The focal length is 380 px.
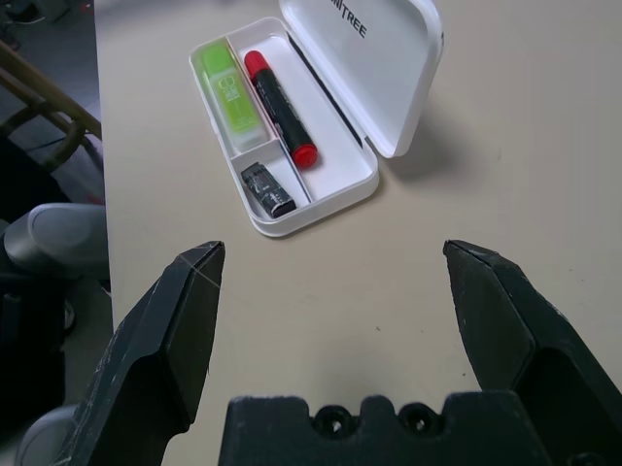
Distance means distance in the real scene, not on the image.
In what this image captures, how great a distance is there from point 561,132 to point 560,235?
74 millimetres

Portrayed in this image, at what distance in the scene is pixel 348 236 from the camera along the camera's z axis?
228mm

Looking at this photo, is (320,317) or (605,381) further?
(320,317)

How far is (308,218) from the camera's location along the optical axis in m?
0.23

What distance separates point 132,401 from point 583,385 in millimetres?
82

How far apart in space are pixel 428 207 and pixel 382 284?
0.06 metres

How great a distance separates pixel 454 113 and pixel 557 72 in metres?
0.07

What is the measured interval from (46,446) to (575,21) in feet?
1.73

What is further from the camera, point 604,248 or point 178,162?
point 178,162

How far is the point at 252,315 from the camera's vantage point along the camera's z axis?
215mm

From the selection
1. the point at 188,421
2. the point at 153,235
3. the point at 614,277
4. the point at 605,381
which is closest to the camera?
the point at 605,381

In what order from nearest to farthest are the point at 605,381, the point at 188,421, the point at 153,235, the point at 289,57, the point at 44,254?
the point at 605,381, the point at 188,421, the point at 153,235, the point at 289,57, the point at 44,254

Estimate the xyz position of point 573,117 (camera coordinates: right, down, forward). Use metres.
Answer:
(0.169, -0.072, 0.237)

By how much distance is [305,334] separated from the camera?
20.4cm

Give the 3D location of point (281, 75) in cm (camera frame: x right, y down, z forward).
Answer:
(-1.9, -12.6, 30.5)

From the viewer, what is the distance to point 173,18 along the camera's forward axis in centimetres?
38.3

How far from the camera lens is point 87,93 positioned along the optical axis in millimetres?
1557

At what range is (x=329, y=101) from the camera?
0.28 meters

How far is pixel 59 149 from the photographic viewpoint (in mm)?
1061

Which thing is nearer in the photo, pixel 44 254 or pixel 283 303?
pixel 283 303

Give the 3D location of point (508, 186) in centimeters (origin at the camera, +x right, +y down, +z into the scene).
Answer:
(12.0, -2.7, 22.3)

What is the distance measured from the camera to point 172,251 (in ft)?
0.81

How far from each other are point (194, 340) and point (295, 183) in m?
0.17
